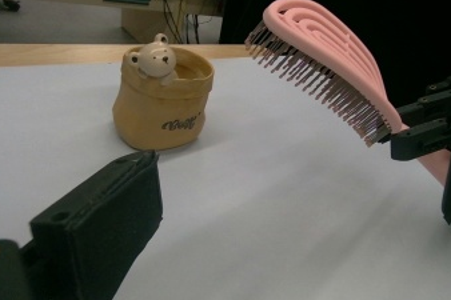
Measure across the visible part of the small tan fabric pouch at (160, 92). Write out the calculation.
Real span ≈ 7.3 cm
Edge pixels: (121, 85), (206, 102)
Span in the image = √((206 - 121)² + (102 - 85)²) = 87 px
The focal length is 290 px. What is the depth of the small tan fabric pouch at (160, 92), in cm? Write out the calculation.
Depth = focal length · real span / span in the image = 290 · 7.3 / 87 = 24.3 cm
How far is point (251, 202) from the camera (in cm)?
26.4
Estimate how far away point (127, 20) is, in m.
1.840
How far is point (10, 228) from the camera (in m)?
0.177
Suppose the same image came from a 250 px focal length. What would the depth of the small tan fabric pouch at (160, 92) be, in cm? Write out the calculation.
Depth = focal length · real span / span in the image = 250 · 7.3 / 87 = 21.0 cm
